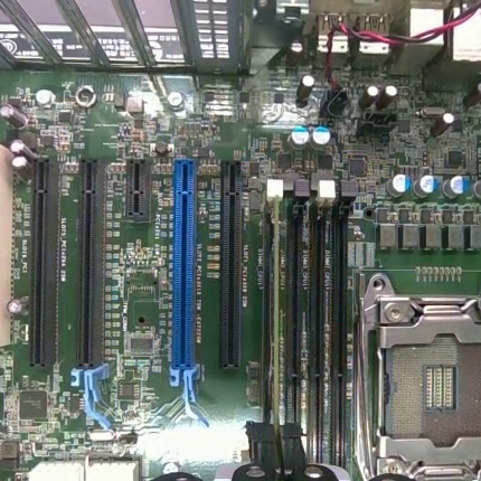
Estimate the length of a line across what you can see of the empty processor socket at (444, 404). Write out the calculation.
True size ≈ 8.2 cm
Endpoints: (443, 478), (447, 295)
Size in pixels = √((447 − 443)² + (478 − 295)²) = 183 px
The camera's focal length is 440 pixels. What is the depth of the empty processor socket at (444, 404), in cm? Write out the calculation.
Depth = focal length × true size / size in pixels = 440 × 8.2 / 183 = 19.7 cm
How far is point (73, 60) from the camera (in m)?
0.19
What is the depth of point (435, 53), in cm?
18.4
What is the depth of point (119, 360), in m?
0.20
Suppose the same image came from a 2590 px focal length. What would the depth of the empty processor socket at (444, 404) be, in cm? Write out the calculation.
Depth = focal length × true size / size in pixels = 2590 × 8.2 / 183 = 116.1 cm
